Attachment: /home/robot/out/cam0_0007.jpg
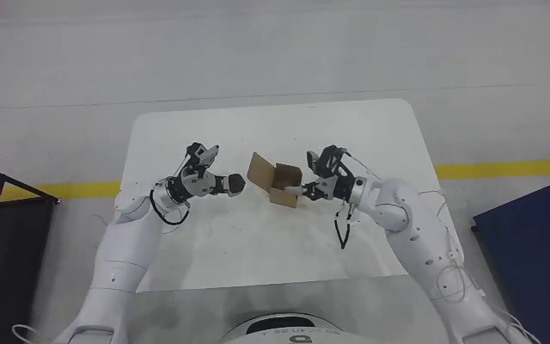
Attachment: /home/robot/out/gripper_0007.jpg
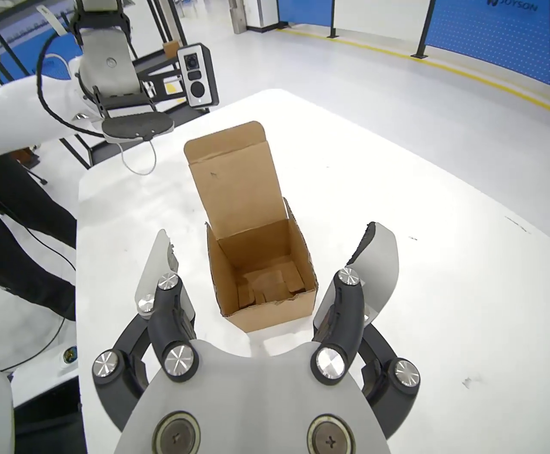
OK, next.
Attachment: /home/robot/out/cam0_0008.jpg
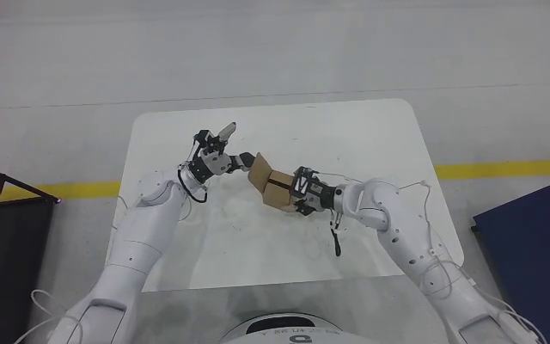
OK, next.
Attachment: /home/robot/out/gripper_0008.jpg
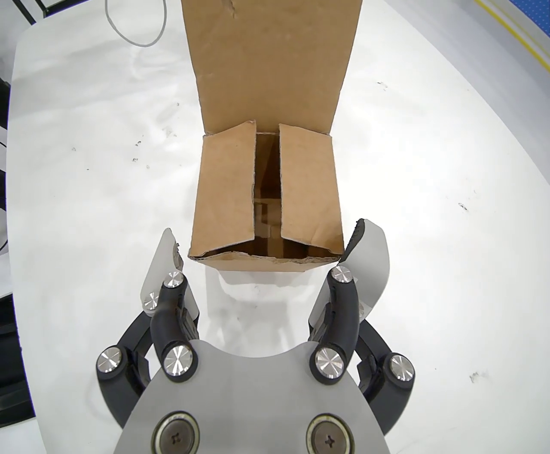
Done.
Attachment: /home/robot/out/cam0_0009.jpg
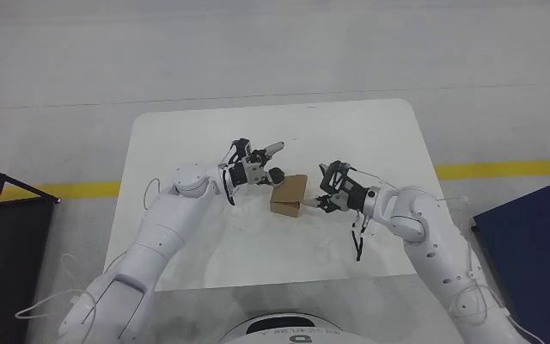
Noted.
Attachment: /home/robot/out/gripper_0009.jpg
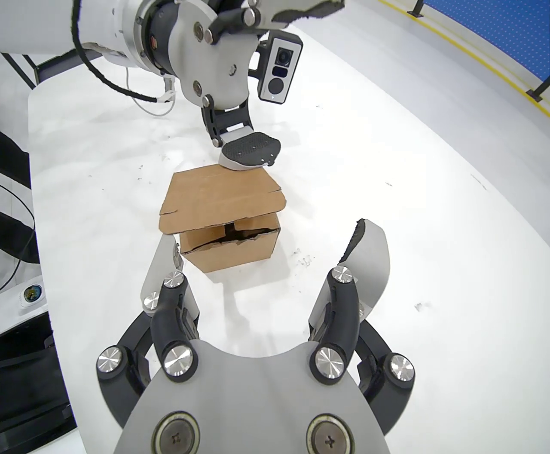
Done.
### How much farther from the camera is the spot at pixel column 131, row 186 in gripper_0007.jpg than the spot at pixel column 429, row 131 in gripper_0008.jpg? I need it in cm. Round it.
21 cm.

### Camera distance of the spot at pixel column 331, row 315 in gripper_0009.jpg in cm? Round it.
Approximately 7 cm.

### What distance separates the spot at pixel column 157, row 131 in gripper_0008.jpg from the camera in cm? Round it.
Approximately 23 cm.

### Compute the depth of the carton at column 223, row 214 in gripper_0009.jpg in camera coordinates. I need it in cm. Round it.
Approximately 15 cm.

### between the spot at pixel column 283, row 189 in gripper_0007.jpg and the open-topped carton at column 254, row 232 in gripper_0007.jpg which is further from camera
The spot at pixel column 283, row 189 in gripper_0007.jpg.

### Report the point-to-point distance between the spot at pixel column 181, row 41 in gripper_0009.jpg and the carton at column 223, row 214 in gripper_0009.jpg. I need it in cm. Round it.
Approximately 14 cm.

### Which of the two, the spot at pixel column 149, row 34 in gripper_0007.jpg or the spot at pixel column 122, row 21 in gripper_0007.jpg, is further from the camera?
The spot at pixel column 149, row 34 in gripper_0007.jpg.

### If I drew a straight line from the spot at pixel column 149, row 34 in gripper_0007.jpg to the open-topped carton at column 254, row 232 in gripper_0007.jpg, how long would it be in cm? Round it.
Approximately 450 cm.

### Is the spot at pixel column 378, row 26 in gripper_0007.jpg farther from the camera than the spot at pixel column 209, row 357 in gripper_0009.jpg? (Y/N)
Y.

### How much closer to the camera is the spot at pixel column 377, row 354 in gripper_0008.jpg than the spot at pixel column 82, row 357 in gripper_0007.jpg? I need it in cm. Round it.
19 cm.

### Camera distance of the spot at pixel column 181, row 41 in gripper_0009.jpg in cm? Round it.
Approximately 15 cm.

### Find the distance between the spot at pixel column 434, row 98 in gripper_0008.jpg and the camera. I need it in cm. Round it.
Approximately 25 cm.

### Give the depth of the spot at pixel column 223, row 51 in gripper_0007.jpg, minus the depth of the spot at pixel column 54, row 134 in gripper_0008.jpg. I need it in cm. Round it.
294 cm.

